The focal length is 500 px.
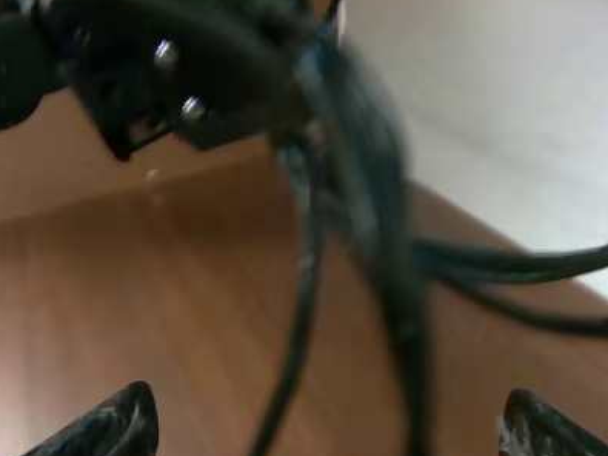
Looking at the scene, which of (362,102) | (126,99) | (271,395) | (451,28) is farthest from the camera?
(451,28)

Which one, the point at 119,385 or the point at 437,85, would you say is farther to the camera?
the point at 437,85

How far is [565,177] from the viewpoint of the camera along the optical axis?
25.39 inches

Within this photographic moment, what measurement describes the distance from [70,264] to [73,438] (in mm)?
741

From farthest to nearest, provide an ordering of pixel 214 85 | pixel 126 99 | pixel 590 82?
pixel 590 82, pixel 126 99, pixel 214 85

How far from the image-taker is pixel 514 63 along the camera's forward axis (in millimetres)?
664

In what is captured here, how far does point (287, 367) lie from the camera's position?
22.39 inches

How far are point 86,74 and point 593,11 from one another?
0.584 meters

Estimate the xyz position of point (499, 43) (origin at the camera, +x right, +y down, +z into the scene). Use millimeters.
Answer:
(271, -255, 678)

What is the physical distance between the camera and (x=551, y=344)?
1.896 feet

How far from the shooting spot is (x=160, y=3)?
6.00 inches

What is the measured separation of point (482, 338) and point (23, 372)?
1.749 feet

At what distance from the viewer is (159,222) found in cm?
83.5

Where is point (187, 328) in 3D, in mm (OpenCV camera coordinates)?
(-143, 125, 626)

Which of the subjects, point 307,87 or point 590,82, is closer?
point 307,87

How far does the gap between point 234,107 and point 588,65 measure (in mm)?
566

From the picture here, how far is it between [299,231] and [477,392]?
0.377m

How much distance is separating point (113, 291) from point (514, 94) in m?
0.615

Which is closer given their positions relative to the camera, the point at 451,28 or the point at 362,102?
the point at 362,102

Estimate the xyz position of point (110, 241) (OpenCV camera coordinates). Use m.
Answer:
(-0.300, 0.021, 0.795)

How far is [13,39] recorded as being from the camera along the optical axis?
0.223 meters

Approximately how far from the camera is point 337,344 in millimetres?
596

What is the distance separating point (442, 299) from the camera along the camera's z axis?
65.3 centimetres
